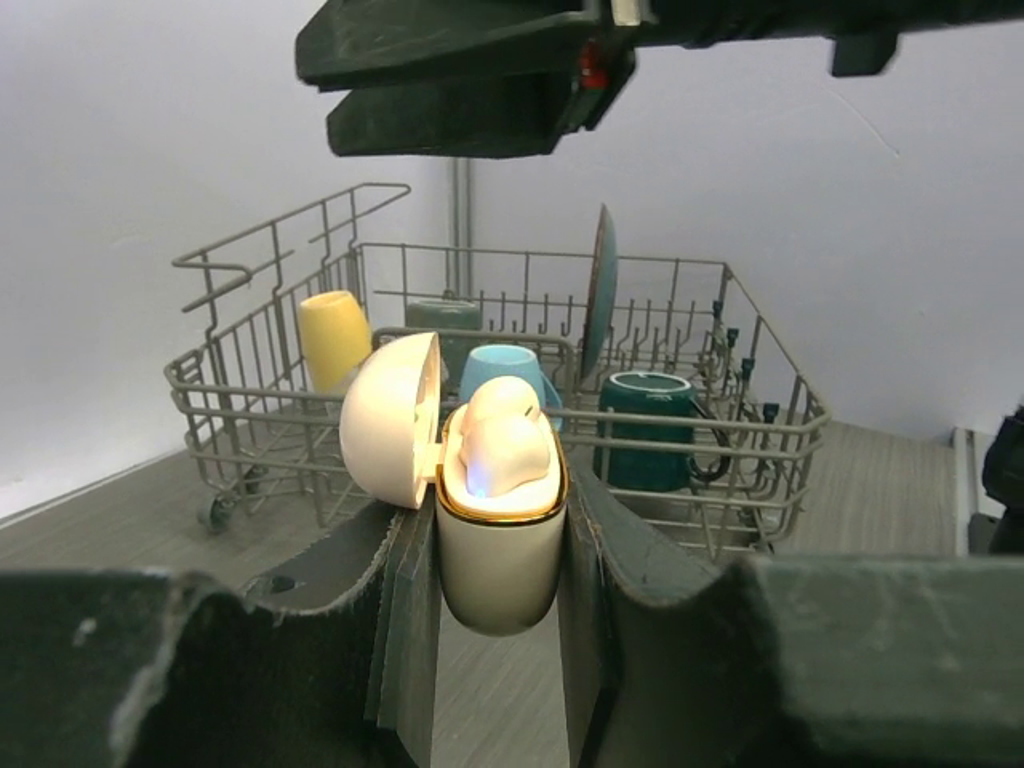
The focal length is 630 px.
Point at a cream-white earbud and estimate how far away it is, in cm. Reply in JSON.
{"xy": [506, 455], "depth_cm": 10.9}
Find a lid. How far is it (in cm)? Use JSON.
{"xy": [392, 400], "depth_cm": 9.9}
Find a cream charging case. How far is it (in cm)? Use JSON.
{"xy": [500, 543], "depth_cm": 9.9}
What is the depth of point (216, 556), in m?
0.513
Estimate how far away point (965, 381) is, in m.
0.723
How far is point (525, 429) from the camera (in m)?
0.113
